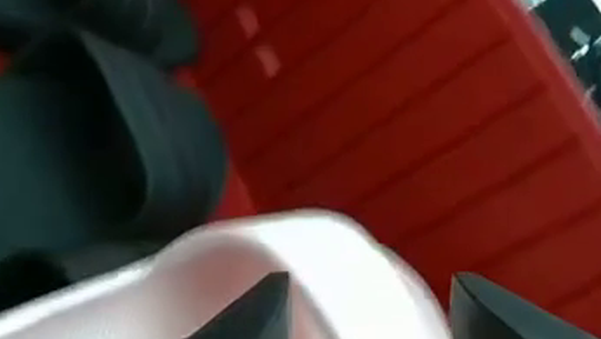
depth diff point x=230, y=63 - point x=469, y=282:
0.305 metres
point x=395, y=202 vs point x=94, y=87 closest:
point x=94, y=87
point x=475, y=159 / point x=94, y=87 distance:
0.205 metres
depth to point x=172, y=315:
0.148 metres
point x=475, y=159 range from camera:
0.318 metres
